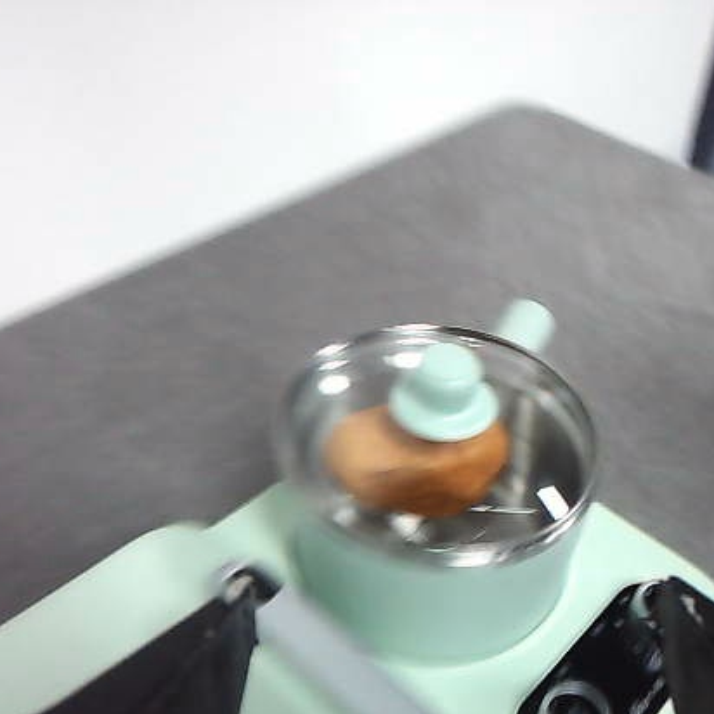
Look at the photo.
Determine the physical width of the lid at x=453, y=385.
A. 152 mm
B. 85 mm
Answer: A.
How far does the lid at x=453, y=385 lie from the point of view of this shot?
A. 355 mm
B. 249 mm
Answer: A.
